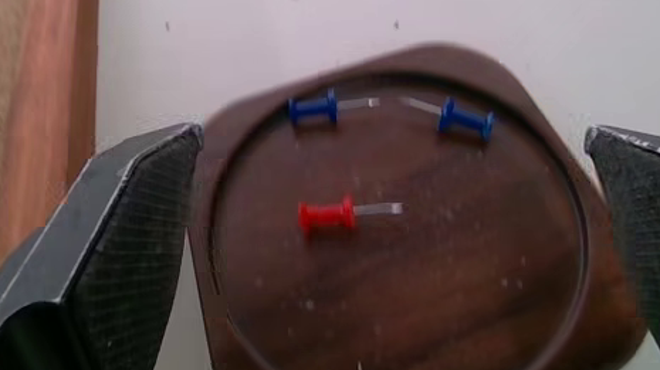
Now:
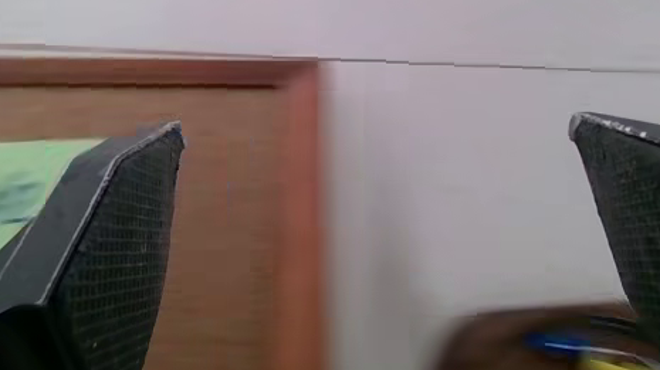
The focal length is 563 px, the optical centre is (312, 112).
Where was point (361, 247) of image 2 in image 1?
[122, 76]
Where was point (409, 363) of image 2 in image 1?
hidden
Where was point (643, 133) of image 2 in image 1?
on the gripper
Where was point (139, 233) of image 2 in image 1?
on the gripper
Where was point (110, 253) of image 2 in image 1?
on the gripper
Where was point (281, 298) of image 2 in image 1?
[20, 140]
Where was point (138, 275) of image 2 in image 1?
on the gripper
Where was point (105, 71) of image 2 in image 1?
out of view
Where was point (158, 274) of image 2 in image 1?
on the gripper
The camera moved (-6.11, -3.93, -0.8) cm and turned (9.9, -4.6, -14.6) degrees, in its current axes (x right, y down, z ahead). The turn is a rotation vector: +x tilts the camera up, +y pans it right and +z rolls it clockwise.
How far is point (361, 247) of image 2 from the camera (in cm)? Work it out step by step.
In image 1: (122, 76)
Lens distortion: small
Corrected for the turn = (122, 76) rotated by (-9.9, 4.6, 14.6) degrees = (174, 132)
Disparity in x = 174 - 361 = -187 px
Pixels from centre = 174 - 312 = -138 px
Depth = (focal length × move right - pixels from centre × move ahead) / disparity = (563 × (-6.11) - (-138) × (-0.8)) / (-187) = (-3439.93 - 110.4) / (-187) = -3550.33 / (-187) = 19.0 cm
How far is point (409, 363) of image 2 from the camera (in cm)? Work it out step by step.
In image 1: hidden, so can't triangulate
Depth by eye ≈ 15.9 cm
